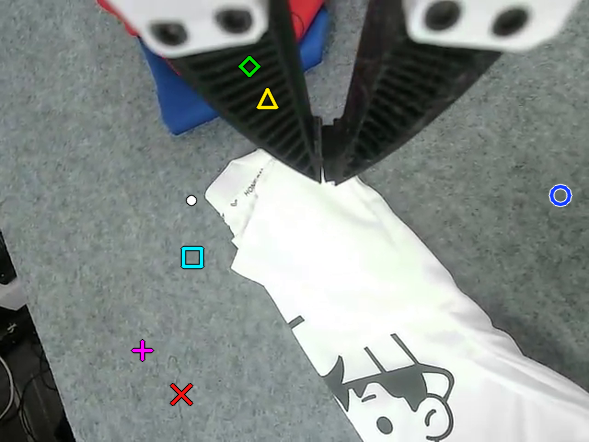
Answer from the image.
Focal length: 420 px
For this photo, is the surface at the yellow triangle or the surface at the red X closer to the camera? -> The surface at the yellow triangle sits closer.
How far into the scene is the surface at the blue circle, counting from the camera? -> Close to 25.0 cm.
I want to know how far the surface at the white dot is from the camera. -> It's about 32.9 cm away.
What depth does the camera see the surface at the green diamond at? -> 8.8 cm from the camera.
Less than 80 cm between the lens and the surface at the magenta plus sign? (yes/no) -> yes
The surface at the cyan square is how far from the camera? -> Around 32.6 cm.
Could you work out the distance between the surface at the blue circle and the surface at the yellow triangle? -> About 22.3 cm, straight-line.
